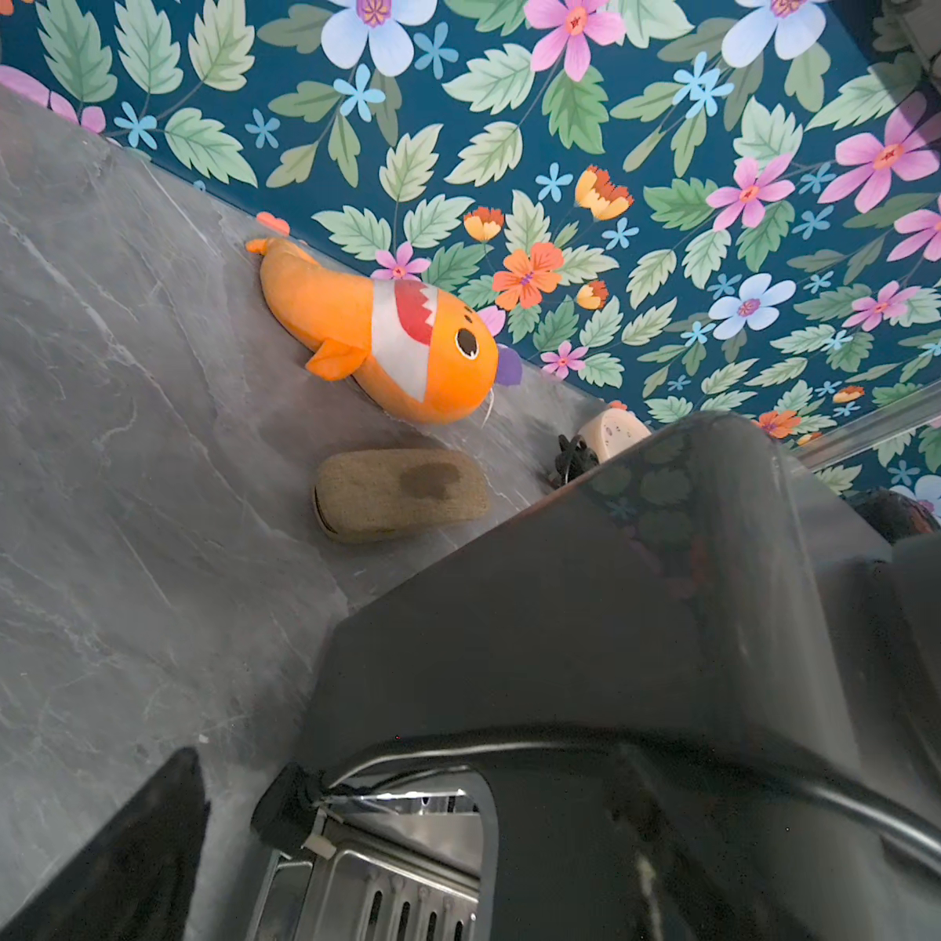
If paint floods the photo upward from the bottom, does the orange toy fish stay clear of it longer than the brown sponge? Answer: yes
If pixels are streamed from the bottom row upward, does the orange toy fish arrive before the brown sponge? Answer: no
